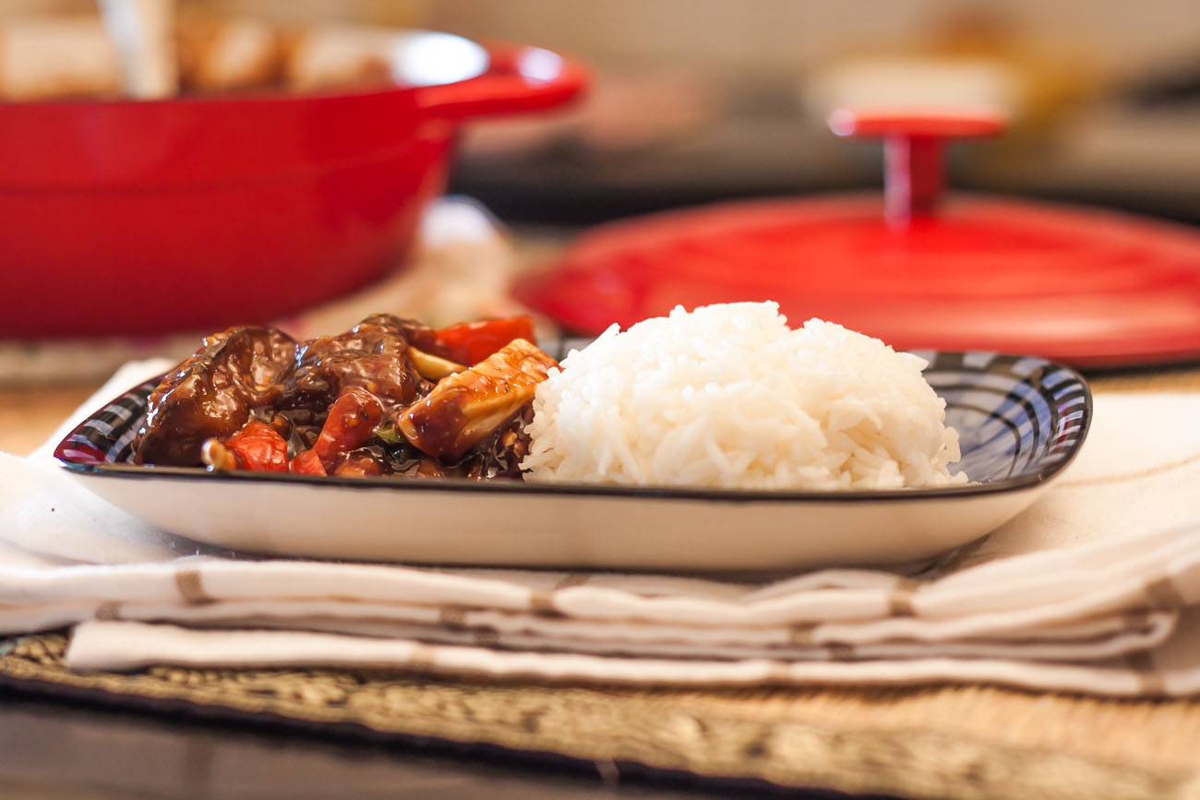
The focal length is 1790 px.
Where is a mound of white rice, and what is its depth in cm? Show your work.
Pixel: (740, 407)
Endpoints: (535, 403), (942, 414)
Span in pixels = sqrt((942 - 535)**2 + (414 - 403)**2) = 407 px
True span ~ 9.0 cm
Depth = focal length * true span / span in pixels = 1790 * 9.0 / 407 = 39.6 cm
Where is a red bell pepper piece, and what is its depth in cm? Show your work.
Pixel: (483, 337)
Endpoints: (442, 347), (532, 325)
Span in pixels = sqrt((532 - 442)**2 + (347 - 325)**2) = 93 px
True span ~ 2.4 cm
Depth = focal length * true span / span in pixels = 1790 * 2.4 / 93 = 46.2 cm
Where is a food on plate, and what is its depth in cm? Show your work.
Pixel: (565, 411)
Endpoints: (151, 399), (943, 411)
Span in pixels = sqrt((943 - 151)**2 + (411 - 399)**2) = 792 px
True span ~ 18.1 cm
Depth = focal length * true span / span in pixels = 1790 * 18.1 / 792 = 40.9 cm
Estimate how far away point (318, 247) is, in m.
0.593
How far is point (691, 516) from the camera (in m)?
0.377
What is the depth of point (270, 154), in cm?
56.1
